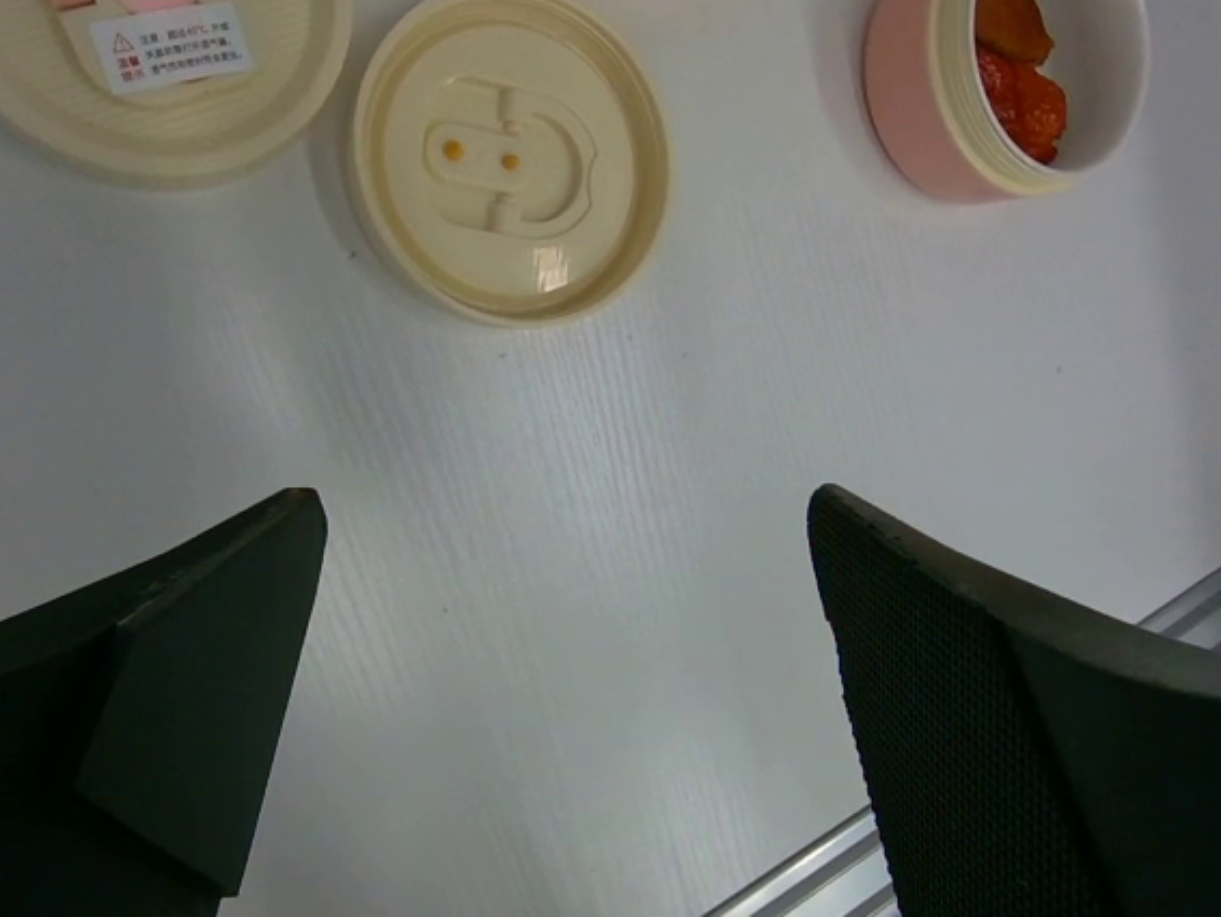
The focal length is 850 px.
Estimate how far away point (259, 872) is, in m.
0.277
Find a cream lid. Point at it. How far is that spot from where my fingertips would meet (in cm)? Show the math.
Where the fingertips would meet: pixel (557, 509), depth: about 14.9 cm
Cream lid: pixel (510, 160), depth: about 29.5 cm
Forward = object depth - fingertip depth = 29.5 - 14.9 = 14.6 cm
Right of the fingertips: about -1.6 cm
Down from the fingertips: about -10.3 cm
Total distance = sqrt(forward^2 + right^2 + down^2) = sqrt(14.6^2 + (-1.6)^2 + (-10.3)^2) = 17.9 cm
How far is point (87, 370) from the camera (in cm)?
24.9
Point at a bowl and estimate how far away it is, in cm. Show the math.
Location: (941, 134)
Opposite edges: (865, 70), (1148, 38)
Apparent span = sqrt((1148 - 865)^2 + (70 - 38)^2) = 285 px
Actual span: about 12.3 cm
Distance from the camera = focal length * actual span / apparent span = 850 * 12.3 / 285 = 36.7 cm
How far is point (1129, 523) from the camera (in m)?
0.458
